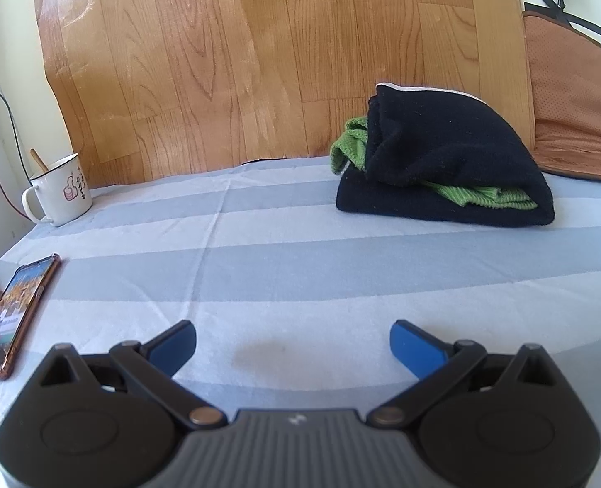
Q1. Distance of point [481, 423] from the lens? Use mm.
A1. 47 millimetres.

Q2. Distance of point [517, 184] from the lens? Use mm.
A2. 195 millimetres.

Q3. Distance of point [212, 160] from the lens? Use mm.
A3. 439 millimetres.

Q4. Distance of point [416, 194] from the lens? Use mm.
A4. 234 millimetres.

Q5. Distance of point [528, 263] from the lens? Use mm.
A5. 179 millimetres.

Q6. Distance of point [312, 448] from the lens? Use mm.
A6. 47 millimetres.

